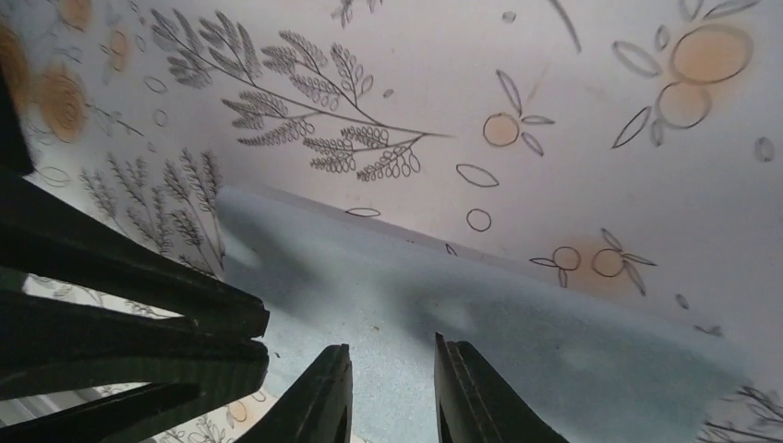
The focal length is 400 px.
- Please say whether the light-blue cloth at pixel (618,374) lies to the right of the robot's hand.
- yep
